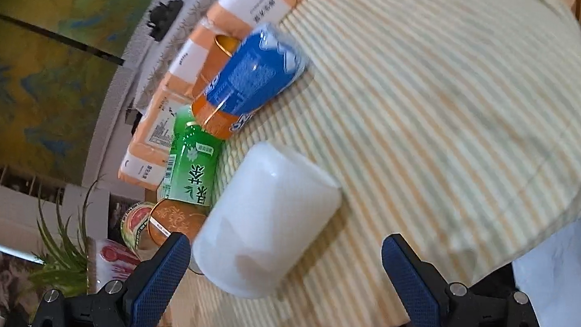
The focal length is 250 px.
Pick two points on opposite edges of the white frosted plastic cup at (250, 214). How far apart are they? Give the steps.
Real size ≈ 6.8 cm
Opposite edges: (221, 194), (304, 251)
Size in pixels = √((304 - 221)² + (251 - 194)²) = 101 px
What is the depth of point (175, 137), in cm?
28.4
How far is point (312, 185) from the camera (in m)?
0.153
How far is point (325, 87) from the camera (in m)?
0.224
